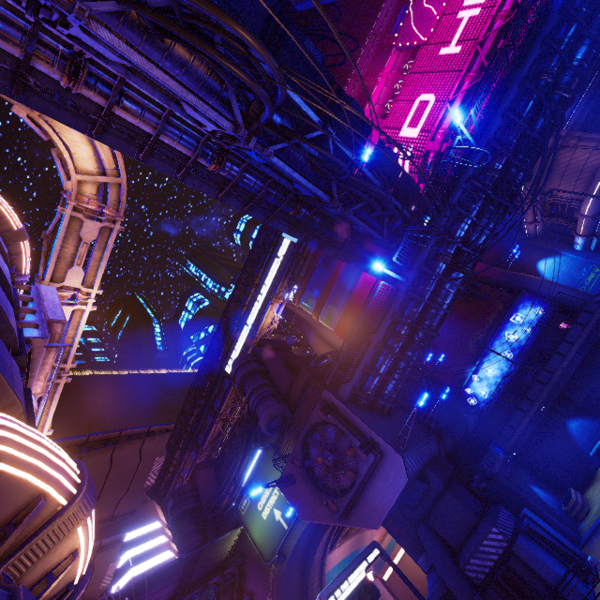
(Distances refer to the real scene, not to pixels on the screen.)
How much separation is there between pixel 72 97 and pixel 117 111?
52.1 inches

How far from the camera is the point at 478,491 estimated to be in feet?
62.6

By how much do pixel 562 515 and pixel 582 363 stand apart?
9.92m

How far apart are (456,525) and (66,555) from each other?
17659mm

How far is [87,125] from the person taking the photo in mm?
9945

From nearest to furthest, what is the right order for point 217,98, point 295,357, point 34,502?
point 34,502 → point 217,98 → point 295,357

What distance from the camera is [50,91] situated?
9.09 meters

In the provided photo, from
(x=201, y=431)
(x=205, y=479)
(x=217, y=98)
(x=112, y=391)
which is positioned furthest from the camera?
(x=112, y=391)

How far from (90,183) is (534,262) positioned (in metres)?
42.1

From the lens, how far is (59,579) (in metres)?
4.39

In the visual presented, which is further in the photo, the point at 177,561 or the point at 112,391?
the point at 112,391

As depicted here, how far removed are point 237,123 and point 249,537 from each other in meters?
30.6

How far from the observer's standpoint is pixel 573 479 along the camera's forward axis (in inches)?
806

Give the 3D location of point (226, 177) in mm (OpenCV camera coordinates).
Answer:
(-3406, -5662, 13883)

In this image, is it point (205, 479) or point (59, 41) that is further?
point (205, 479)

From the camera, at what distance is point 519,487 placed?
18531mm

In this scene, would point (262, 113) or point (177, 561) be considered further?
point (177, 561)

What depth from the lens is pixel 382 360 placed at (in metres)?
17.8

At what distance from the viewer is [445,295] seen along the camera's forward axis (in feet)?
52.0

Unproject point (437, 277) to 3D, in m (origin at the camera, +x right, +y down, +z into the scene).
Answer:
(7.67, -1.23, 16.75)

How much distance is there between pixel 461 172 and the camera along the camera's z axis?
15.5 meters

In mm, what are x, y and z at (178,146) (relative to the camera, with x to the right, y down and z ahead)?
(-4588, -5792, 11336)

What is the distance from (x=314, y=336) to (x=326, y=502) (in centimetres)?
3846
